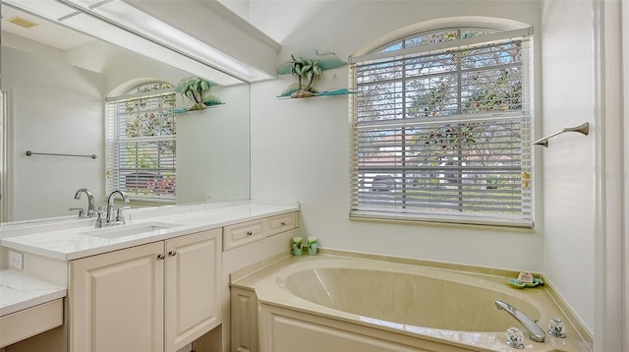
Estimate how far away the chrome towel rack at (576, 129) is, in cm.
120.6
